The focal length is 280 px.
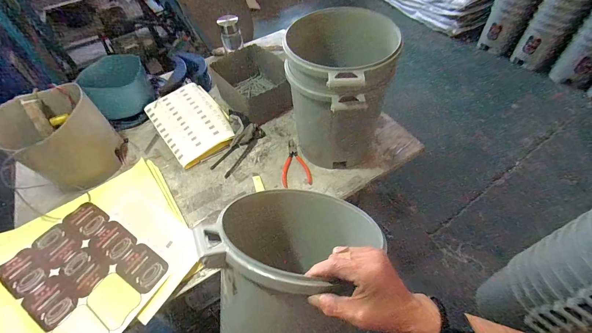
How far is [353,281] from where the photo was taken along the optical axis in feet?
0.900

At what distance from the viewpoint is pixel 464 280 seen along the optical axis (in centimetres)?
116.9

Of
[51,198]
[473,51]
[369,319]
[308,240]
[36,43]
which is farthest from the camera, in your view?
[473,51]

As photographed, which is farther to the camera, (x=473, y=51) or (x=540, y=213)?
(x=473, y=51)

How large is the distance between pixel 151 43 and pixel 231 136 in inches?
57.82

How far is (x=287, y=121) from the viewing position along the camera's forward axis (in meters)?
0.899

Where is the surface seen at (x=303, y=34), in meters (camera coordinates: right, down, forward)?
(0.021, -0.346, 0.741)

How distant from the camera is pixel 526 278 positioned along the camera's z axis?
2.664 ft

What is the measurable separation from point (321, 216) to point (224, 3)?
179.4 centimetres

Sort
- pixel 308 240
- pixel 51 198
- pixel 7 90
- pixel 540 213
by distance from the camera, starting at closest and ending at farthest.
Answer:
pixel 308 240 → pixel 51 198 → pixel 540 213 → pixel 7 90

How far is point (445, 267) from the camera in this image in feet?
3.940

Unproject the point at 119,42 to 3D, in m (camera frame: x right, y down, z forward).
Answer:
(-1.196, -0.839, 1.911)

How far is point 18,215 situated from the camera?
0.742m

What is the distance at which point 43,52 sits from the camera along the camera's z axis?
174.3 centimetres

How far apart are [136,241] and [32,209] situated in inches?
12.74

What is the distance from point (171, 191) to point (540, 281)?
1.032 metres

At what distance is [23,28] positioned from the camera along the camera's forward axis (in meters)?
1.637

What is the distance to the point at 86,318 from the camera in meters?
0.566

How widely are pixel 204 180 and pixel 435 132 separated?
223.0 cm

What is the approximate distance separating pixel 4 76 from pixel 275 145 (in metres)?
1.467

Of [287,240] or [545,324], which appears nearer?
[287,240]

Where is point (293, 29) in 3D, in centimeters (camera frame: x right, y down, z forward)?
(-0.7, -36.2, 74.9)

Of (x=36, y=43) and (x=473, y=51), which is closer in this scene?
(x=36, y=43)
